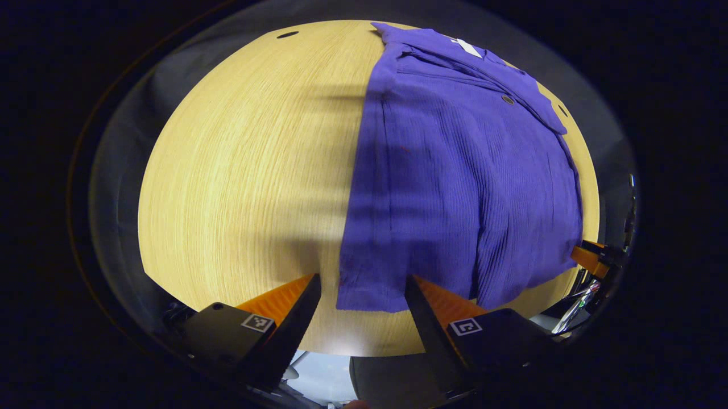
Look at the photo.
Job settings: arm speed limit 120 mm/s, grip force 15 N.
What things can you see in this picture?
A garment, a wooden table, black and orange gripper fingers with printed markers, and part of another orange and black gripper at the right.

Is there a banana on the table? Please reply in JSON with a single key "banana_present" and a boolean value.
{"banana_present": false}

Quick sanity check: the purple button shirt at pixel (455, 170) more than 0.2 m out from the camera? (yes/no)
no

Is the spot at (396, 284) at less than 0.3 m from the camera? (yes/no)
yes

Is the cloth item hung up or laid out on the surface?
It is laid out on the surface.

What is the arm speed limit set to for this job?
120 mm/s

